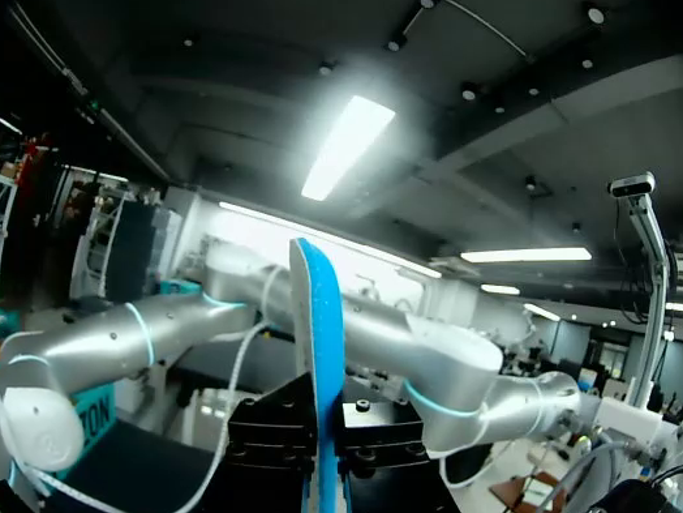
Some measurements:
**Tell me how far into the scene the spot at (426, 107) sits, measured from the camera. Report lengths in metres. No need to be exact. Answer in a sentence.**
The estimated depth of the spot at (426, 107) from the camera is 2.26 m.

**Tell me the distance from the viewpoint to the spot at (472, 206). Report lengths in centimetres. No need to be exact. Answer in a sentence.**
The spot at (472, 206) is at a depth of 361 cm.

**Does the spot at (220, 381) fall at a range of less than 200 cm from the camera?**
yes

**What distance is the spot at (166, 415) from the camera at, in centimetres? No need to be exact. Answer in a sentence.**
The depth of the spot at (166, 415) is 114 cm.

